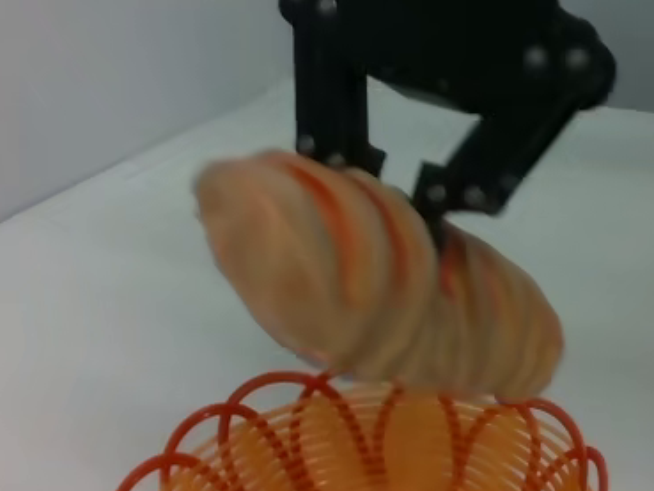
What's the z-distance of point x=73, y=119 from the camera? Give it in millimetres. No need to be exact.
645

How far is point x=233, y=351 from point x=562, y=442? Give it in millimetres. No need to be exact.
151

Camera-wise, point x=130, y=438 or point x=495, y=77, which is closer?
point x=495, y=77

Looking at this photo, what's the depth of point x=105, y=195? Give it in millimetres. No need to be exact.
646

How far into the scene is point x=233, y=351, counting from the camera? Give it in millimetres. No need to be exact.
475

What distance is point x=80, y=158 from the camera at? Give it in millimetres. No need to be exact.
658

